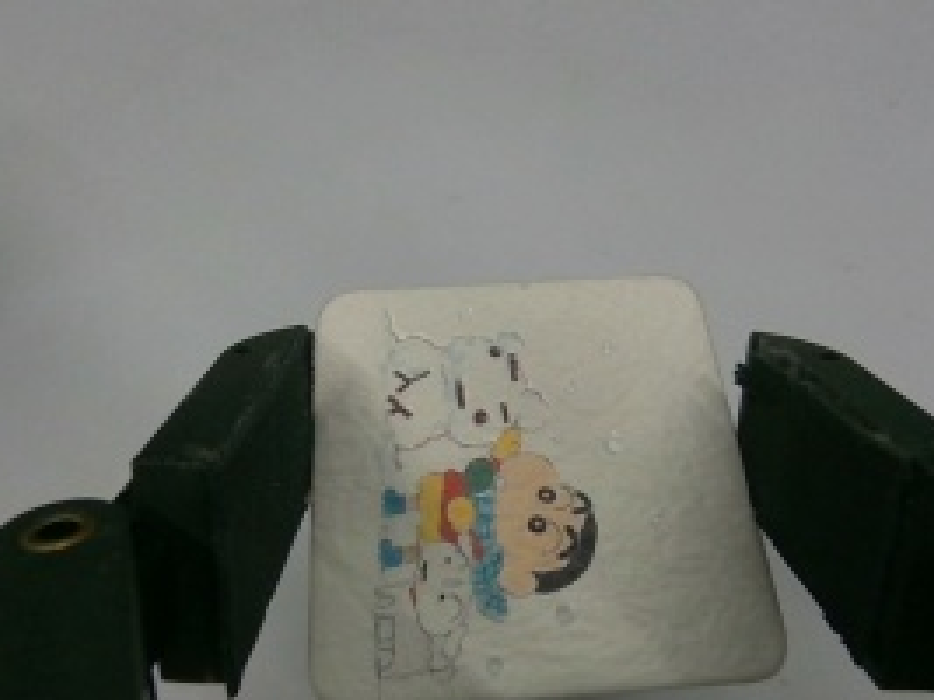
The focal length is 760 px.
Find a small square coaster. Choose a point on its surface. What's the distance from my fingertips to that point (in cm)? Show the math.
Where the fingertips would meet: pixel (520, 393), depth ≈ 11.2 cm
Small square coaster: pixel (540, 558), depth ≈ 8.4 cm
Ahead = object depth − fingertip depth = 8.4 − 11.2 = -2.8 cm
Right of the fingertips ≈ 0.0 cm
Down from the fingertips ≈ 1.6 cm
Straight-line distance = √(ahead² + right² + down²) = √((-2.8)² + 0.0² + 1.6²) = 3.2 cm
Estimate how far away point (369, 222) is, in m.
0.212
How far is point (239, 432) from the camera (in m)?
0.070
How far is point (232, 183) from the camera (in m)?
0.225
